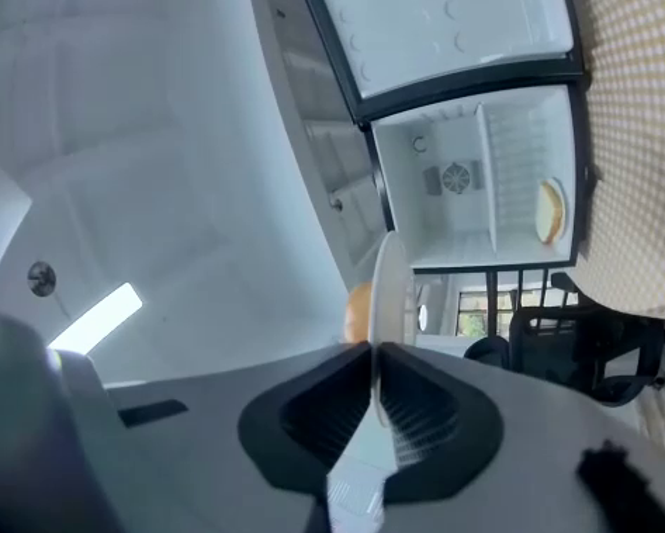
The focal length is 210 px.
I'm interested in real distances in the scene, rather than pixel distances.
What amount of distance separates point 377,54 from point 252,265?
2491 millimetres

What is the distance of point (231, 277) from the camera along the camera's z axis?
8.511ft

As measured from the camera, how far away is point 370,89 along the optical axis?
30.4cm

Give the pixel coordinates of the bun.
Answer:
[359, 311]

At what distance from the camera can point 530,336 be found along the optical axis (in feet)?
1.43

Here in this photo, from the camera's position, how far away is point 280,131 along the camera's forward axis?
4.534 ft

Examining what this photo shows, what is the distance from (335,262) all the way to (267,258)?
873 millimetres

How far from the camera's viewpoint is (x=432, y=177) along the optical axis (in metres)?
0.56

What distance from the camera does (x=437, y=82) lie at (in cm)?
24.5

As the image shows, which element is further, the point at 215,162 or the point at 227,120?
the point at 215,162

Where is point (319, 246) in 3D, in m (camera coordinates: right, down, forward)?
(-0.107, -0.162, 1.787)

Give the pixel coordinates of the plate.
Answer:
(391,286)

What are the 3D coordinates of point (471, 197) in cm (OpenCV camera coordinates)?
(41.5, -20.2, 52.6)

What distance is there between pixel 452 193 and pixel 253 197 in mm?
1800

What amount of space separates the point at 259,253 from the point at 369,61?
7.336ft

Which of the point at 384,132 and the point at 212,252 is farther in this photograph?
the point at 212,252

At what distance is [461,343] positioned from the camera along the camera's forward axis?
1385mm

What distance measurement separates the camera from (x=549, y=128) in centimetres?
26.4

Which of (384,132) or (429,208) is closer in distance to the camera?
(384,132)
